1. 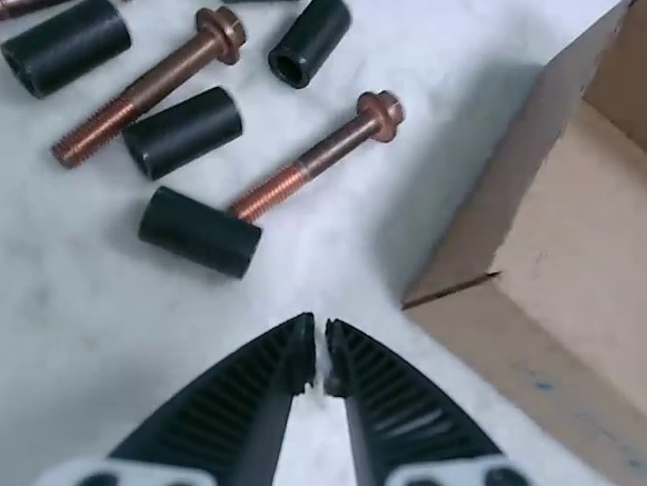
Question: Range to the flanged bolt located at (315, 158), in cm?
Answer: 17.5 cm.

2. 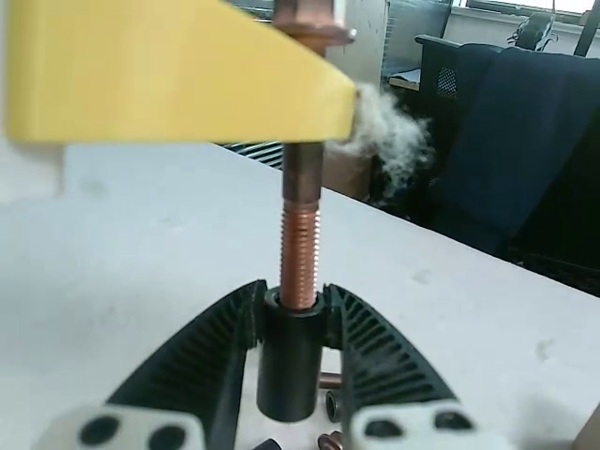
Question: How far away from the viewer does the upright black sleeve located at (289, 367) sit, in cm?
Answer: 12.0 cm.

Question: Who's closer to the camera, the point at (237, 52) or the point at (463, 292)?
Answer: The point at (237, 52).

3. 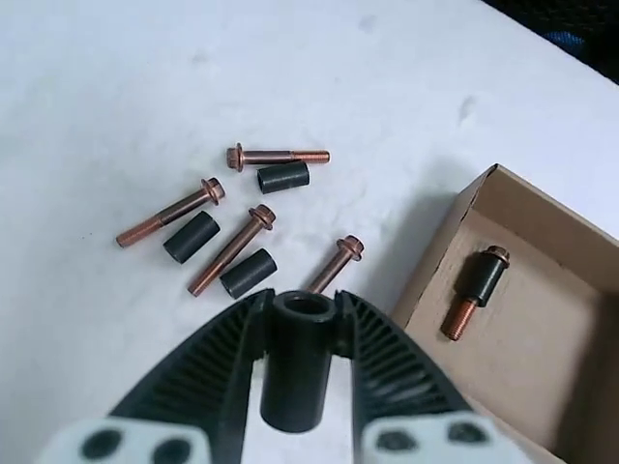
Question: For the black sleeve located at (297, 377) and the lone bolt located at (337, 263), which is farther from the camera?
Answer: The lone bolt.

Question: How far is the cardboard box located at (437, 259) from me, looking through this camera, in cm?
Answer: 27.2 cm.

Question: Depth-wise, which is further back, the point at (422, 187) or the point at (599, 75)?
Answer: The point at (599, 75).

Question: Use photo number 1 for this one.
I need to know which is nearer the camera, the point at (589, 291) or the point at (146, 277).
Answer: The point at (146, 277).

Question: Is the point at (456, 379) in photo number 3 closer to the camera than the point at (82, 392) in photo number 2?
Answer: No.

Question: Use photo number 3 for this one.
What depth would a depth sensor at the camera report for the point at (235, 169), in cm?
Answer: 31.4 cm.

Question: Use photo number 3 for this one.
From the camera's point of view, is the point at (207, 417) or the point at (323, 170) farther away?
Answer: The point at (323, 170).

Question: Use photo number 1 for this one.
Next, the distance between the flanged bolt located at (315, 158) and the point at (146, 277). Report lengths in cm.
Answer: 6.8 cm.

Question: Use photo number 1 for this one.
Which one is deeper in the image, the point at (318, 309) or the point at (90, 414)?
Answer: The point at (318, 309).

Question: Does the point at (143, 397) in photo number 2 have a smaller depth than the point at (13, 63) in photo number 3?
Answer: Yes.

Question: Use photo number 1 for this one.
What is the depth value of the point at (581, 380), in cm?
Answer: 15.0 cm.

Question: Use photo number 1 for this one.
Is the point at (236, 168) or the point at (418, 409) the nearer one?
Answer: The point at (418, 409).

